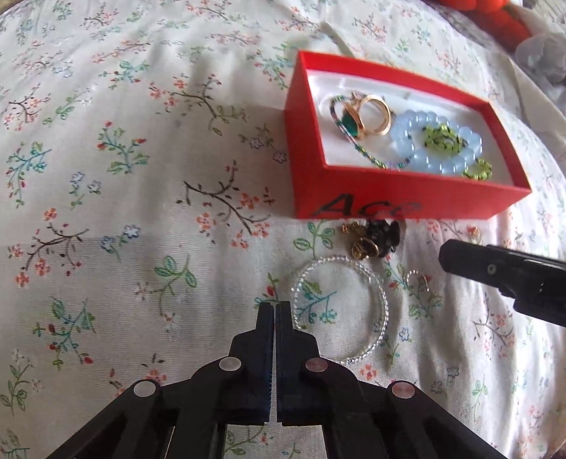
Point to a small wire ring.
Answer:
(417, 278)

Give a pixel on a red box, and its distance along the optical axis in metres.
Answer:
[389,197], 0.141 metres

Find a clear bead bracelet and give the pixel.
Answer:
[374, 289]

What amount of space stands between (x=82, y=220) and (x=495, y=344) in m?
0.30

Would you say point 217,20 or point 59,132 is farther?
point 217,20

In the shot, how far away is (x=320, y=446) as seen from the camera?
11.0cm

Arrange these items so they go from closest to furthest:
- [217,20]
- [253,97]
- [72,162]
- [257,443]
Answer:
[257,443] → [72,162] → [253,97] → [217,20]

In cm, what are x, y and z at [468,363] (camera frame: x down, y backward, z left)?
(9.0, -13.7, -12.7)

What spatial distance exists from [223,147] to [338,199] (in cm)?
8.0

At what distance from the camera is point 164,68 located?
7.17 inches

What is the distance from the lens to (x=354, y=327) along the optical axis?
14.5 cm

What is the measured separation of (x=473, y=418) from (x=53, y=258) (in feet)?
0.95

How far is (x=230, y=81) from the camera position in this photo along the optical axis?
18.8 centimetres

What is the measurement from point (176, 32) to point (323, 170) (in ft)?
0.81

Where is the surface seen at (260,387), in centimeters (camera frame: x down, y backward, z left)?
(4.5, -6.8, 0.6)

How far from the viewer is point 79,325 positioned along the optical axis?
10.7 cm

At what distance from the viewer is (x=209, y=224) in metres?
0.15

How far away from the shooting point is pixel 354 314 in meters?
0.15

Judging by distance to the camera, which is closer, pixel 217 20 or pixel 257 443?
pixel 257 443

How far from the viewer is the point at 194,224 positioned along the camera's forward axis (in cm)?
14.4
